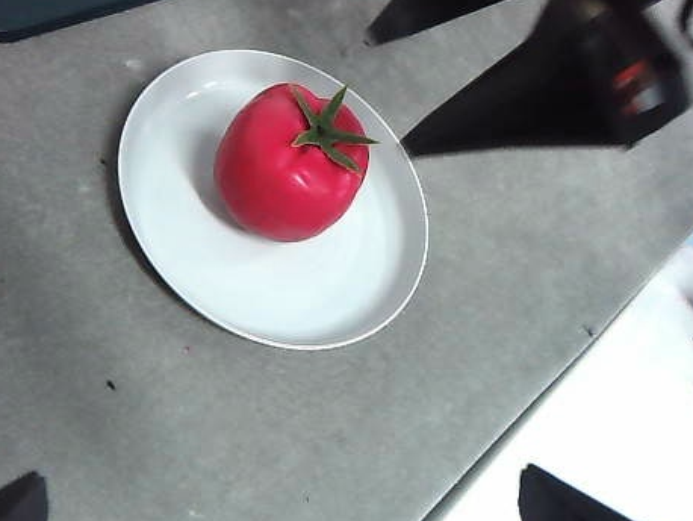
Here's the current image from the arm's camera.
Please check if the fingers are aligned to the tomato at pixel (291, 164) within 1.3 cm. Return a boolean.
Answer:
false
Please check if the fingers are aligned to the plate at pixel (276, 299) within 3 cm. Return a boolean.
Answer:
false
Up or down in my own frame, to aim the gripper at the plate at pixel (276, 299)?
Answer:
It's down.
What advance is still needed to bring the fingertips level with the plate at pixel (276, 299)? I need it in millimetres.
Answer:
Close to 255 mm.
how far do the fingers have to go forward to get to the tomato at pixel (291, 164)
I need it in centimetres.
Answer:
24 cm ahead.
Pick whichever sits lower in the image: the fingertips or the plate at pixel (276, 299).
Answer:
In the image, the fingertips appear lower than the plate at pixel (276, 299).
